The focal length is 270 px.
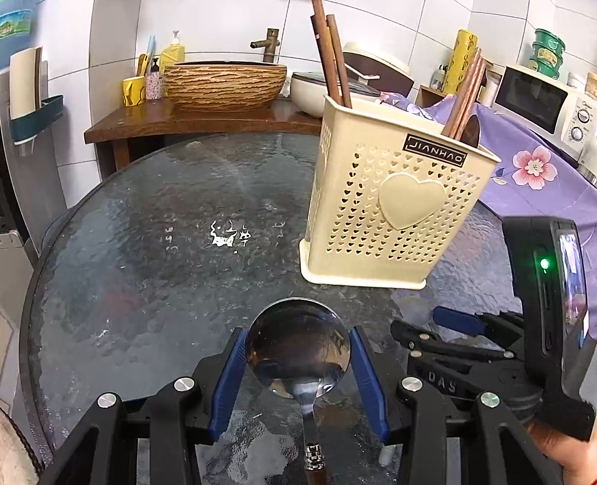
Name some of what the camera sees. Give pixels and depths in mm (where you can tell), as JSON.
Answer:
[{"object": "steel spoon", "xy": [298, 349], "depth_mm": 110}, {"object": "cream perforated utensil holder", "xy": [393, 203], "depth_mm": 193}, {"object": "microwave", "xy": [540, 101]}, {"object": "round textured glass table", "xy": [158, 247]}, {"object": "purple floral cloth", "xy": [567, 194]}, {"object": "basin", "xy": [224, 83], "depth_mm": 603}]

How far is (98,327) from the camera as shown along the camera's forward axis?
171 millimetres

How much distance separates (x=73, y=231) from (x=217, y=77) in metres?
0.53

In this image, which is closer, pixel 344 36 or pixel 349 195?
pixel 349 195

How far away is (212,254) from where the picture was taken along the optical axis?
0.26 metres

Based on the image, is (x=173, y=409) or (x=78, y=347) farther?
(x=78, y=347)

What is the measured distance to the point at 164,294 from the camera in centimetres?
21.2

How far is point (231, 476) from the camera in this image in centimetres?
11.3

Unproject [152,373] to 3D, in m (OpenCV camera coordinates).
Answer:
(-0.104, 0.090, 0.155)

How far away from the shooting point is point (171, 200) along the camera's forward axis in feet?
1.06

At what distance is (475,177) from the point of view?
0.18 metres

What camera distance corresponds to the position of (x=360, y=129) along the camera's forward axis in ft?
0.52

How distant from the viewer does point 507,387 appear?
86 millimetres

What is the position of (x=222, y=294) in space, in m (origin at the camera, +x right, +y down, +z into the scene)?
(-0.065, 0.043, 0.223)

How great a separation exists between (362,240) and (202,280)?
143 mm

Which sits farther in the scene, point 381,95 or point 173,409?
point 381,95

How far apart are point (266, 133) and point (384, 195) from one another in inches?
18.51

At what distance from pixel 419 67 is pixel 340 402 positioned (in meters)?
1.41
